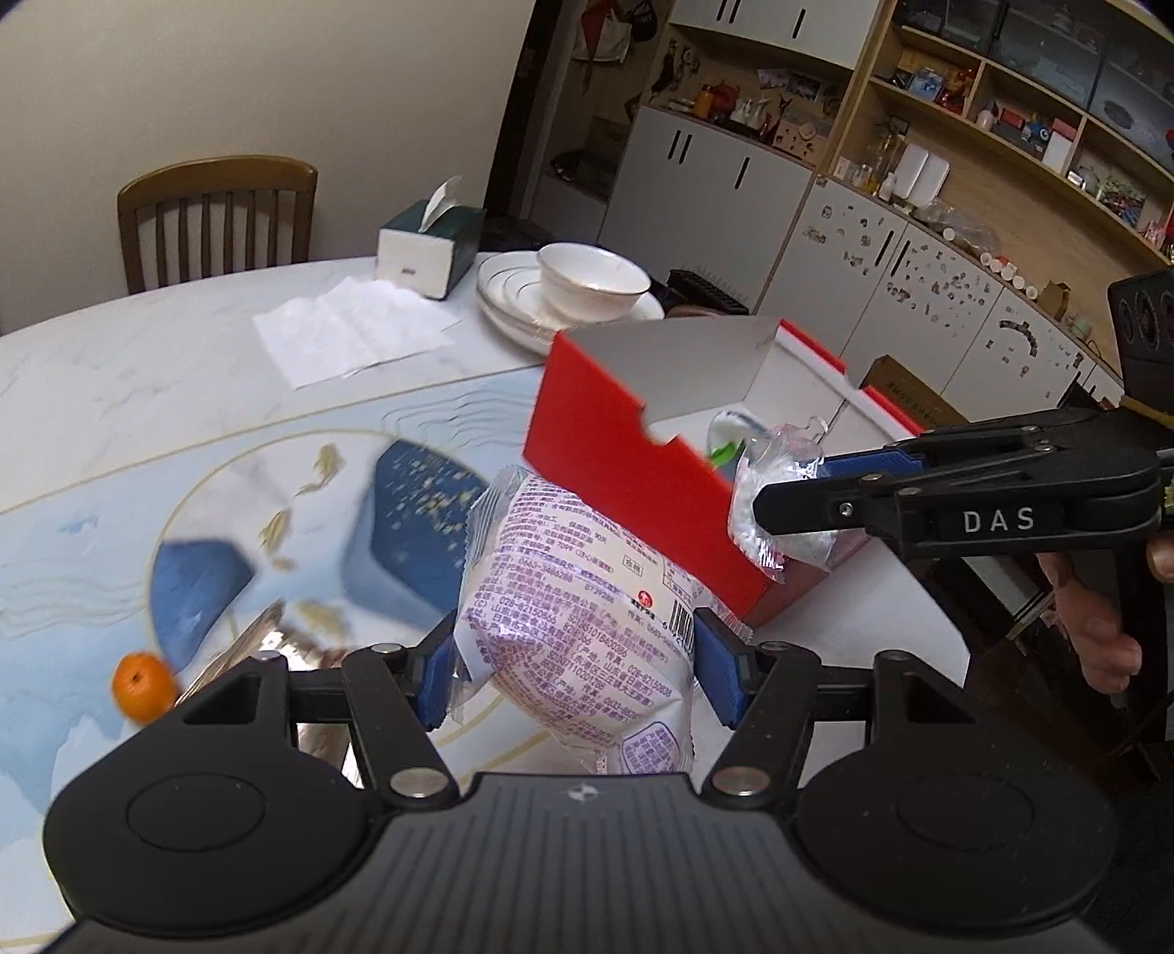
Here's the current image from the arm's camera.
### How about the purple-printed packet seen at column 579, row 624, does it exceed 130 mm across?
No

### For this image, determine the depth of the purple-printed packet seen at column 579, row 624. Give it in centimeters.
12.1

